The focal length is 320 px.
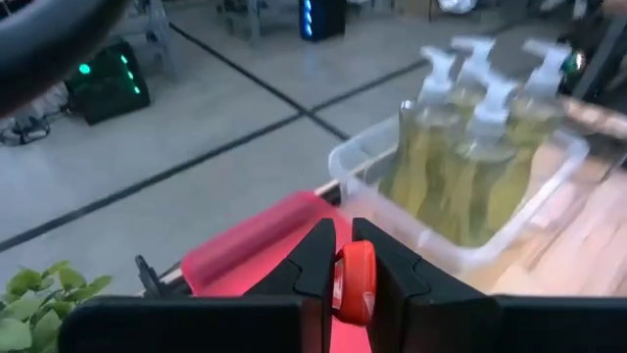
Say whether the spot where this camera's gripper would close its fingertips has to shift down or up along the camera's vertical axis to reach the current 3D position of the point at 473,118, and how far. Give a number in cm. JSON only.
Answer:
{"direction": "up", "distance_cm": 7.1}

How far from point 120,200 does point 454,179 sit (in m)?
1.835

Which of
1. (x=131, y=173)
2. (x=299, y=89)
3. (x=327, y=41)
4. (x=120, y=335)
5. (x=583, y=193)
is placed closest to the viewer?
(x=120, y=335)

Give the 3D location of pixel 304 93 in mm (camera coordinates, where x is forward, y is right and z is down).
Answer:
(2653, -96, -717)

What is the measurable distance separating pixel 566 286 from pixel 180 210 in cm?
160.4

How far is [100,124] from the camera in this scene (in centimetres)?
231.1

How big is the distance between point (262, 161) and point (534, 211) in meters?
1.756

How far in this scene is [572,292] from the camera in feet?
1.265

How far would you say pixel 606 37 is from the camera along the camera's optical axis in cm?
152.2

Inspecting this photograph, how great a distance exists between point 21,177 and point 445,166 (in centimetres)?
241.4

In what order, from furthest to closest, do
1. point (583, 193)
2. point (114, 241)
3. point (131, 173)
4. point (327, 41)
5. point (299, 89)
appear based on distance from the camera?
point (327, 41) > point (299, 89) > point (131, 173) > point (114, 241) > point (583, 193)

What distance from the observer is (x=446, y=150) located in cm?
29.7

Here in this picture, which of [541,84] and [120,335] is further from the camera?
[541,84]

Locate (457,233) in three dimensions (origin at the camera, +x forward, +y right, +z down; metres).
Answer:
(0.325, 0.145, 0.056)

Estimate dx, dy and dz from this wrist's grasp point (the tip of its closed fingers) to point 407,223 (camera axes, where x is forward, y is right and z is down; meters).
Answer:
(0.171, 0.071, 0.019)

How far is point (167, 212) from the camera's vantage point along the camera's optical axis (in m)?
1.631

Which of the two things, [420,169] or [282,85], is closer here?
[420,169]

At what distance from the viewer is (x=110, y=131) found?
2.224 meters

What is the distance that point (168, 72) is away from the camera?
2.992m

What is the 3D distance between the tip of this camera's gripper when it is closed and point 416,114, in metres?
0.247

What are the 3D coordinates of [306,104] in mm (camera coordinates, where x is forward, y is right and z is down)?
(2506, -75, -592)

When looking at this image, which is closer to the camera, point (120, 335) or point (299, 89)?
point (120, 335)

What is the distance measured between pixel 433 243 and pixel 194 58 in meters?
3.535

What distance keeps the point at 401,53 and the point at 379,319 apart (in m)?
3.542

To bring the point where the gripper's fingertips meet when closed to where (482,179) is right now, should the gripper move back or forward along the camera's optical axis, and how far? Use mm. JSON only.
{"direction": "forward", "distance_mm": 182}

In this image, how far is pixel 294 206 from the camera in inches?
17.26

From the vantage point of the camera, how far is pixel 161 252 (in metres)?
1.436
